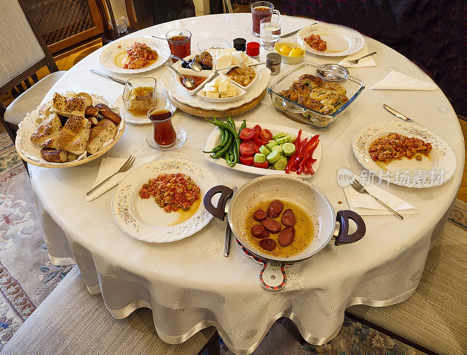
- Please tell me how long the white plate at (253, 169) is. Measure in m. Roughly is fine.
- Maybe 0.3 m.
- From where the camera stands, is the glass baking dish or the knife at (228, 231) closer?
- The knife, by the look of it.
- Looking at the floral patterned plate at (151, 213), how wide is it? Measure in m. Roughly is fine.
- Around 0.3 m, I'd say.
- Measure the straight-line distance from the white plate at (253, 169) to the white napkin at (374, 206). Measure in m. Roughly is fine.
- Looks like 0.3 m.
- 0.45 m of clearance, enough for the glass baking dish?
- yes
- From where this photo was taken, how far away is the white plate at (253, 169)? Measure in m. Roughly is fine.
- 1.2 m, roughly.
